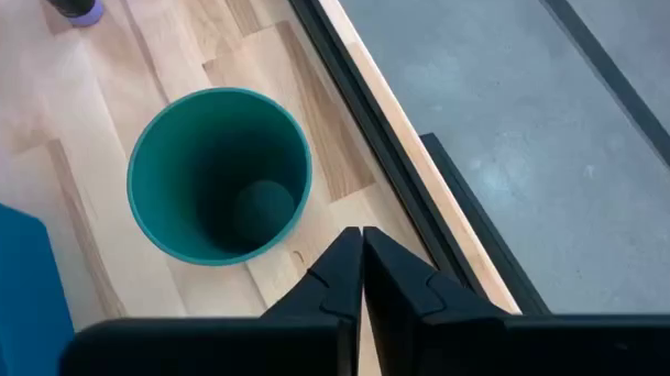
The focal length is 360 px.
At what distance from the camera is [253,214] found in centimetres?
28.4

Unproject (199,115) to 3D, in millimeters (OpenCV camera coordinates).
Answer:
(-70, -37, 185)

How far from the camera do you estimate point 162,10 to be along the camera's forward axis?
0.325 meters

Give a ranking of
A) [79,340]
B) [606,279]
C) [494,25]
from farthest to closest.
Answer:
[494,25], [606,279], [79,340]

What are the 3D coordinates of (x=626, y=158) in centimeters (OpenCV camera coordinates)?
(99.6, -9.9, 120.8)

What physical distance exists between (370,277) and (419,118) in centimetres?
119.9

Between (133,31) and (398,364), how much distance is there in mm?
362

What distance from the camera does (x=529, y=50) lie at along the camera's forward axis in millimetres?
1296

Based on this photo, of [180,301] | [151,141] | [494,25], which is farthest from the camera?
[494,25]

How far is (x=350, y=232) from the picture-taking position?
0.102 meters

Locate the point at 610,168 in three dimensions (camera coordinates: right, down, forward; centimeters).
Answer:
(93.1, -6.5, 119.8)

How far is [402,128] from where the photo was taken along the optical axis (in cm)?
28.9

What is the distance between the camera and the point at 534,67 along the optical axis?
1.280m

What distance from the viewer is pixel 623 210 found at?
1.166 meters

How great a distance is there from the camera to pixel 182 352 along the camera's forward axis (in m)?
0.035

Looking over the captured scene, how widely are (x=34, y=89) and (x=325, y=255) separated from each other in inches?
13.93

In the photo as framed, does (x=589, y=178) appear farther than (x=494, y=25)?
No

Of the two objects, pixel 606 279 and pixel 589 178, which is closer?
pixel 606 279

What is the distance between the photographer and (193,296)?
0.271 m

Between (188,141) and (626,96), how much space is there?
1.580 m

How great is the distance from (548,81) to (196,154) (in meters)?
1.403

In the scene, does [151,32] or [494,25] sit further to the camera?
[494,25]

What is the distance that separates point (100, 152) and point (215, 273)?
14.1 centimetres
